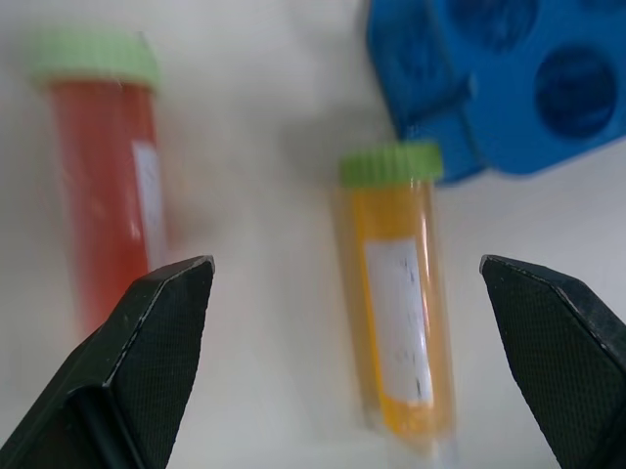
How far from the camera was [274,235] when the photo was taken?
0.143 m

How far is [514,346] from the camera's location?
0.086m

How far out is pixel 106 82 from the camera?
4.28 inches

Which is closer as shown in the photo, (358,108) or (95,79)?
(95,79)

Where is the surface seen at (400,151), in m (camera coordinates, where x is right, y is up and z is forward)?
(0.028, 0.027, 0.121)

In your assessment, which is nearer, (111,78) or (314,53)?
(111,78)

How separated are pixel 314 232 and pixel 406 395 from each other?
0.221 ft

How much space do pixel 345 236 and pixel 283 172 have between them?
34 millimetres

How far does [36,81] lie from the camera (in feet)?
0.357

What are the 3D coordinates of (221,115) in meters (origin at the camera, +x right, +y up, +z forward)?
(-0.032, 0.043, 0.135)

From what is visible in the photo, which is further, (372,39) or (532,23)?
(372,39)

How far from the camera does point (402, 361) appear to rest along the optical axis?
134 mm

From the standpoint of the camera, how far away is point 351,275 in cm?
15.1

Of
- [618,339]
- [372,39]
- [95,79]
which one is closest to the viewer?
[618,339]

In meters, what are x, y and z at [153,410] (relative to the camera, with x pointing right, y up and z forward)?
(-0.028, -0.030, 0.066)

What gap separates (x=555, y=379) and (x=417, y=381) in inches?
2.66

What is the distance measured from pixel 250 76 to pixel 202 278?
80mm

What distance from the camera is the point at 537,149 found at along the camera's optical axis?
114mm

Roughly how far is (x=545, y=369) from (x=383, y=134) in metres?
0.100

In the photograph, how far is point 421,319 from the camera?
0.131m

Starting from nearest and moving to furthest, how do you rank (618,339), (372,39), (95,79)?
1. (618,339)
2. (95,79)
3. (372,39)

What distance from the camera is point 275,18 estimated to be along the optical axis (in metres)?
0.136

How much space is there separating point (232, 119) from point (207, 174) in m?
0.021
